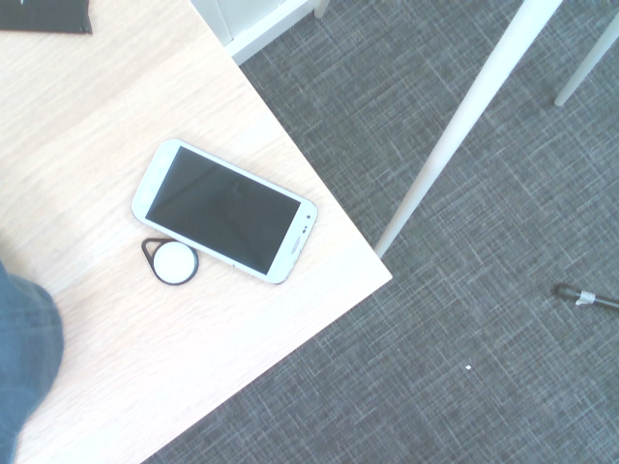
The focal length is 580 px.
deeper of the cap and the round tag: the round tag
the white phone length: 13.8 cm
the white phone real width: 7.0 cm
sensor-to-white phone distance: 46.3 cm
